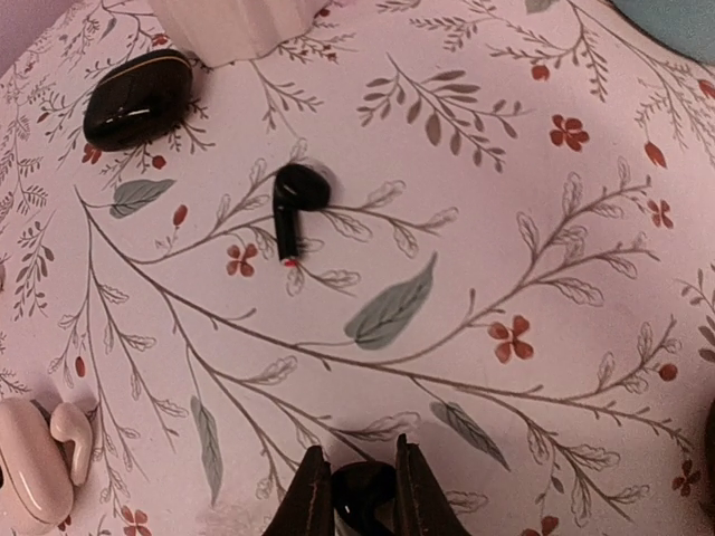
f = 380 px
Q: Which side edge, left or right, could the white vase seen at [225, 32] reach with the shorter sideways trip?
A: Left.
Q: After applying np.flipud to the image, which would appear lower, the white vase seen at [225, 32] or the glossy black earbud seen at [365, 485]?
A: The white vase.
Q: With left and right reversed by mistake, which of the glossy black earbud seen at [365, 485] or the white vase seen at [225, 32] would be picked as 'the one on the left'?
A: The glossy black earbud.
